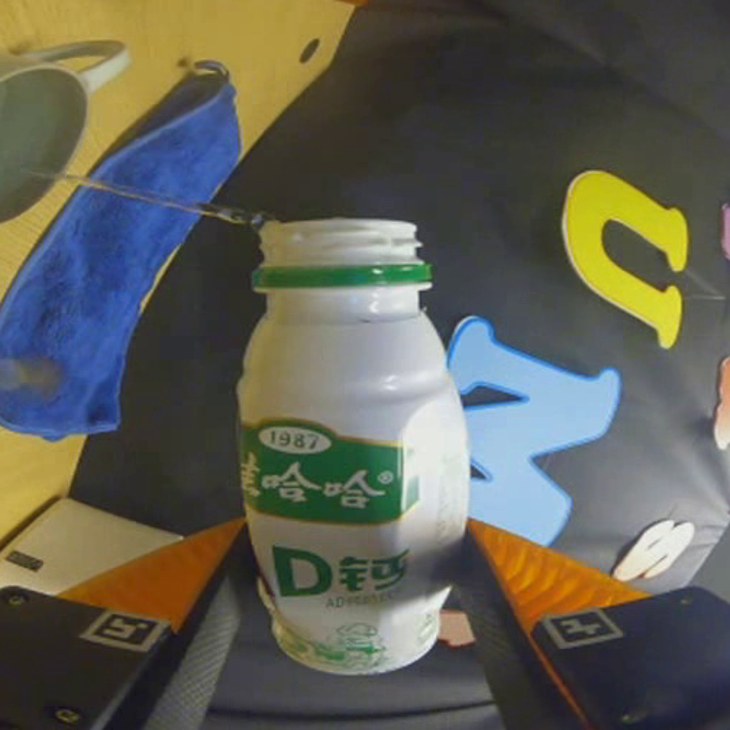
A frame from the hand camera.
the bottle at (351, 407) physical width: 6 centimeters
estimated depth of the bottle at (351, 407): 9 centimeters
